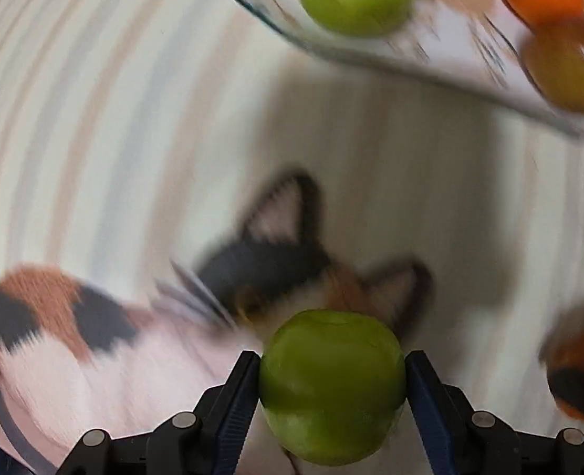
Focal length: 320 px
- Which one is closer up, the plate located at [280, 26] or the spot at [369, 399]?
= spot at [369, 399]
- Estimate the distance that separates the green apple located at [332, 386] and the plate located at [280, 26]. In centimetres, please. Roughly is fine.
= 14
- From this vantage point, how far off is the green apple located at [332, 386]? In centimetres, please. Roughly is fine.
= 9
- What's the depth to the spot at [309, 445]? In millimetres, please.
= 90
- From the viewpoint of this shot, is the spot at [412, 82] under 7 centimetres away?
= no
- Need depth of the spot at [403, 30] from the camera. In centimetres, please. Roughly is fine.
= 14
